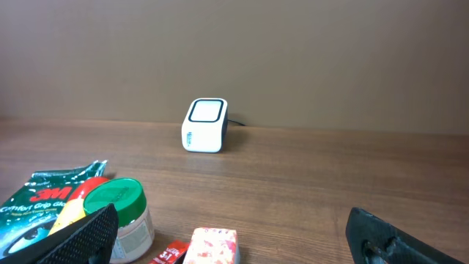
Question: If this photo were printed on clear film and viewed from the front, would the small red packet near (176, 249) be on the right or left of the teal pack? Answer in JSON.
Answer: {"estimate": "right"}

Question: To nest the teal pack onto the green lid, which horizontal direction must the teal pack move as the camera sees it: left or right? Answer in JSON.
Answer: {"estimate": "right"}

Question: Where would you grab the green lid, its right or left side, to pull it in toward the middle of the image? Answer in JSON.
Answer: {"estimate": "right"}

Question: Splitting the photo into two halves along a vertical line through the gripper, is the small red packet near (176, 249) found in the left or right part? Answer in JSON.
Answer: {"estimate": "left"}

